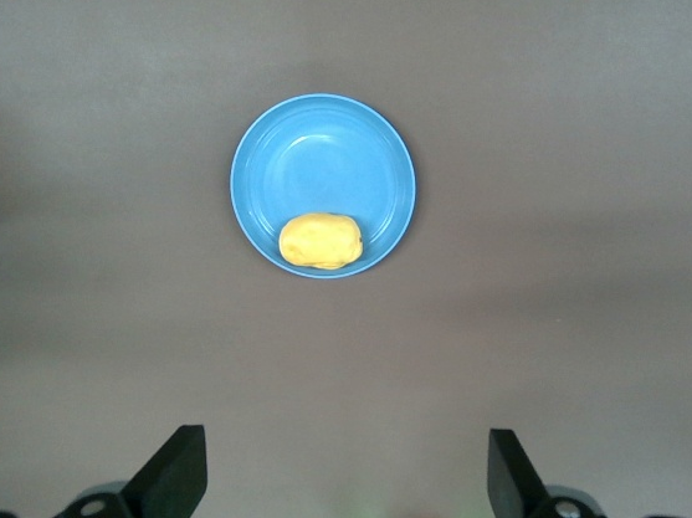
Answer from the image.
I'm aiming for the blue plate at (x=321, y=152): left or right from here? left
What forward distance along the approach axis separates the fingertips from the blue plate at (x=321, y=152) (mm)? 381
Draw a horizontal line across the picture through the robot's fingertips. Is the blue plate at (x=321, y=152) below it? no
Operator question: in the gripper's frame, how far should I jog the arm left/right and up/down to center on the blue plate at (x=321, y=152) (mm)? left by 53; up by 138
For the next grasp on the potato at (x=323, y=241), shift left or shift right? left
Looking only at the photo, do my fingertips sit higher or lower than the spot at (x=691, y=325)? lower
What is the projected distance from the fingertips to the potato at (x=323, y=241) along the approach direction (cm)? 34.8
